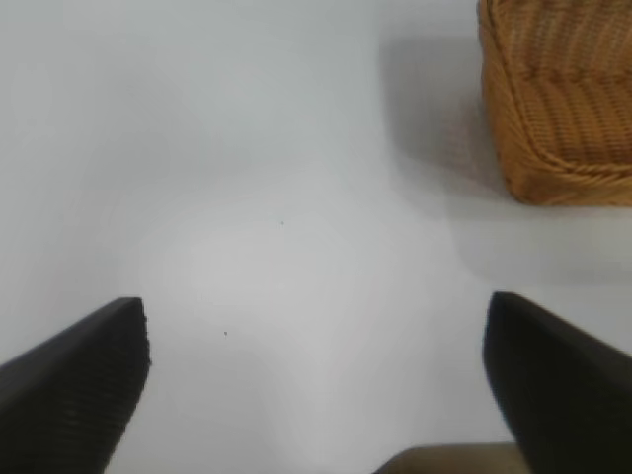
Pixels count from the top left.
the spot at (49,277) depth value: 0.364 m
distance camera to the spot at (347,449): 0.319 m
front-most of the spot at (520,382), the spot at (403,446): The spot at (520,382)
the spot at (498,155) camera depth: 0.420 m
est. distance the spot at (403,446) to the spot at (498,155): 0.239 m
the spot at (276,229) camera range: 0.393 m
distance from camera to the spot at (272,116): 0.450 m
